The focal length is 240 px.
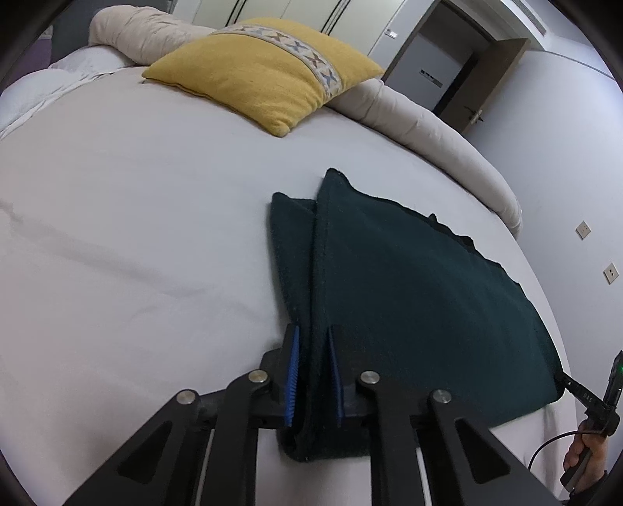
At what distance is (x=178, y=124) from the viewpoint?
234mm

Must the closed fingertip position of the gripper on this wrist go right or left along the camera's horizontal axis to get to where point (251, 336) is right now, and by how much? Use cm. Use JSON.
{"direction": "left", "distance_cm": 3.4}

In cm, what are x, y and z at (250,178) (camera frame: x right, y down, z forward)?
(-6.1, -8.7, 21.8)

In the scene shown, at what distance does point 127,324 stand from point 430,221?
0.338 m

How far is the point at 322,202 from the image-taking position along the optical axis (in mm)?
211

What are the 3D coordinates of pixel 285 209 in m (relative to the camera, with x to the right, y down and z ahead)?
(-0.022, -0.048, 0.194)

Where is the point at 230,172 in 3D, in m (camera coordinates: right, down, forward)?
(-0.080, -0.093, 0.211)

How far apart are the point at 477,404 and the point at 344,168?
1.078ft

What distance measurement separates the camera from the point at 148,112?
23.0 cm

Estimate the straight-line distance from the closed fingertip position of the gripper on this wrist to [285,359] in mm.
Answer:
43

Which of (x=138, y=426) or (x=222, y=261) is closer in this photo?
(x=138, y=426)

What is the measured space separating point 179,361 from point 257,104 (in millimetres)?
359

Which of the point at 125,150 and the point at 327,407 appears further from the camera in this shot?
the point at 125,150

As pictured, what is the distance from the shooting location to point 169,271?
0.127 metres

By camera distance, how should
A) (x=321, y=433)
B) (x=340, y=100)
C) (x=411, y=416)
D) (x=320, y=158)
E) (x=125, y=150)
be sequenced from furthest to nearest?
(x=340, y=100) > (x=320, y=158) > (x=125, y=150) > (x=321, y=433) > (x=411, y=416)

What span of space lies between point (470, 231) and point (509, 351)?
29.9 centimetres

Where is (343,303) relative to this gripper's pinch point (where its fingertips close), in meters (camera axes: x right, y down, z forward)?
(0.020, -0.012, 0.022)

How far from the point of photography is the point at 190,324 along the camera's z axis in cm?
11.5

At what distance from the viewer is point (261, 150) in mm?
263

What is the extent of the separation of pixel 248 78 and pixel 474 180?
2.391ft

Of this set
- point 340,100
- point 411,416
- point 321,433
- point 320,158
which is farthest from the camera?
point 340,100

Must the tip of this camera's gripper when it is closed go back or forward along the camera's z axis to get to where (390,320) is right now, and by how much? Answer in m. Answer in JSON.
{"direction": "forward", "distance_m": 0.027}

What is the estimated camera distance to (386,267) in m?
0.189

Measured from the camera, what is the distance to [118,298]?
0.102 meters

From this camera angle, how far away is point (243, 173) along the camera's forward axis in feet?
0.714

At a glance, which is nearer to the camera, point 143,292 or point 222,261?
point 143,292

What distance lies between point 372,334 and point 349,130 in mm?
495
